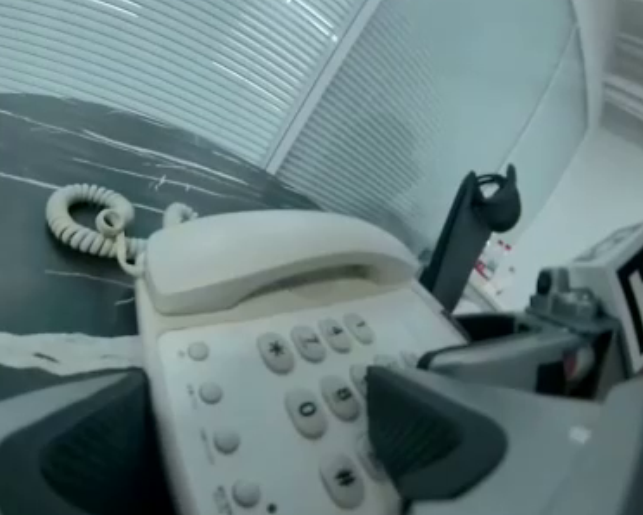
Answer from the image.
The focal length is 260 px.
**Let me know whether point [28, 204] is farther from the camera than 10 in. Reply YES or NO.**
NO

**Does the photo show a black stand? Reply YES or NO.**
YES

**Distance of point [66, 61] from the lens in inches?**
12.8 in

